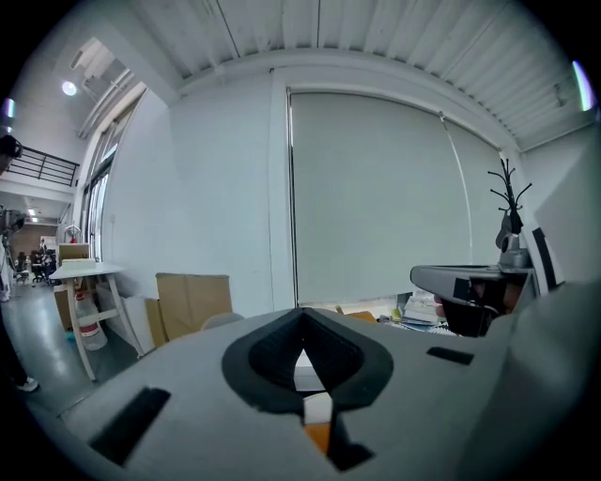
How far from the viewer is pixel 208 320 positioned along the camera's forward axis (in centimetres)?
65.8

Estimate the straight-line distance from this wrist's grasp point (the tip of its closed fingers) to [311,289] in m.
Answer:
0.882

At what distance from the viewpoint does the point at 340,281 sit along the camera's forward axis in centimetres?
93.4

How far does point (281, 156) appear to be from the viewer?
0.732 meters

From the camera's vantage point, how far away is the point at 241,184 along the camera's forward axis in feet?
2.526

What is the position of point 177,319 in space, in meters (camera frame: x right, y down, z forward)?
(-0.869, 0.556, 0.735)

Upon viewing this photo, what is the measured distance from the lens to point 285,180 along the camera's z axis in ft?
2.487

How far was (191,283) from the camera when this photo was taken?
0.750 m

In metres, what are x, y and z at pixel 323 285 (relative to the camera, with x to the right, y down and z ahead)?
(0.157, 0.302, 0.939)

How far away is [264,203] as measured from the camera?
2.501 ft

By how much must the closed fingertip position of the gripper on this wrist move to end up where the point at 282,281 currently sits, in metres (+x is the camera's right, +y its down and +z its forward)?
(-0.104, 0.159, 0.616)

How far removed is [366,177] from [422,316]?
36.02 inches

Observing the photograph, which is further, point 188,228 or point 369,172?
point 369,172

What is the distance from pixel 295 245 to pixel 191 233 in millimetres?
694

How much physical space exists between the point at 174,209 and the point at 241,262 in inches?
25.56

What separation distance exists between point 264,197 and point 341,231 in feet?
1.759

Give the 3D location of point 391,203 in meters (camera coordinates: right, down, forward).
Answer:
(0.655, -0.273, 0.909)

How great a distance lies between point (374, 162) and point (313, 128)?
540 mm

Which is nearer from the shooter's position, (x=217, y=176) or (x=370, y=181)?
(x=217, y=176)

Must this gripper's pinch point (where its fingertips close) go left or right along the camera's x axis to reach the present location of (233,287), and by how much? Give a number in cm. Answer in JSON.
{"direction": "left", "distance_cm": 40.3}

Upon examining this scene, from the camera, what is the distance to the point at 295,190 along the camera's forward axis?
3.102 feet

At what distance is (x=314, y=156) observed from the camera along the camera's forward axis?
93.6 centimetres

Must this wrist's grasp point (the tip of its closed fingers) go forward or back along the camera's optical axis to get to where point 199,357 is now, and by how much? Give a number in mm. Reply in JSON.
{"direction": "back", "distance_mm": 65}

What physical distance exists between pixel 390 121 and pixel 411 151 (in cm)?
33.0
